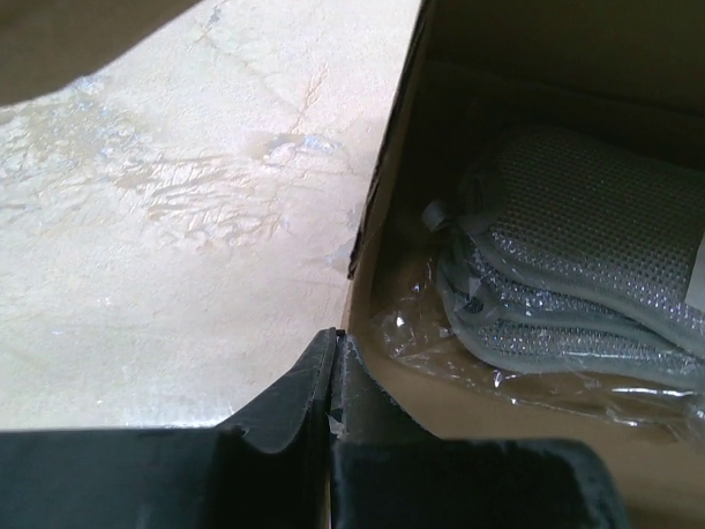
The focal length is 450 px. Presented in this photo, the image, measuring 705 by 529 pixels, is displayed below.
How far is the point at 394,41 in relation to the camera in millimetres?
311

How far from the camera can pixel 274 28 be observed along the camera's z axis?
31.2 centimetres

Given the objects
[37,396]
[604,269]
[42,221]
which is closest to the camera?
[604,269]

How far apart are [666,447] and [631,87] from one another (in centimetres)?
16.1

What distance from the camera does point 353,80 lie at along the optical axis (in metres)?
0.29

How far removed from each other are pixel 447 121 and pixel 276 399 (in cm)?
17.5

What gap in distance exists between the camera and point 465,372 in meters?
0.21

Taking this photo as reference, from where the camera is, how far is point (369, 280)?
0.22m

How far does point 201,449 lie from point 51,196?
0.27 metres

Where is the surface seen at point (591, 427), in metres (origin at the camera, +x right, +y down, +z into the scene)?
(0.109, 0.074, 0.200)

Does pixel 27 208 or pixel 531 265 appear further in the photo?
pixel 27 208

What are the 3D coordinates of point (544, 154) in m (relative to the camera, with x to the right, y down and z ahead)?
(0.081, -0.047, 0.189)

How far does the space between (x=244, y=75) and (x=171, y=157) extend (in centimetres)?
7.6

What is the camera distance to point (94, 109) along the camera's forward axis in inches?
10.73

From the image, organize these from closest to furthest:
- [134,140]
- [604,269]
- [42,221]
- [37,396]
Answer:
[604,269] < [37,396] < [42,221] < [134,140]

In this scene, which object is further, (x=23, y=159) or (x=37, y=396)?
(x=23, y=159)

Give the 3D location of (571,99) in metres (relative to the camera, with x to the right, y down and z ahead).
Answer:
(0.102, -0.076, 0.205)

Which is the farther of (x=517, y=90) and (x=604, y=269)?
(x=517, y=90)

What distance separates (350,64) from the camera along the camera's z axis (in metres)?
0.30

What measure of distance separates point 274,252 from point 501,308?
0.381ft

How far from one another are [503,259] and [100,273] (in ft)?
0.63

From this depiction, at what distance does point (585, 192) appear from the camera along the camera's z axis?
0.18 metres

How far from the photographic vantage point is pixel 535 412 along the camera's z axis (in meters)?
0.20
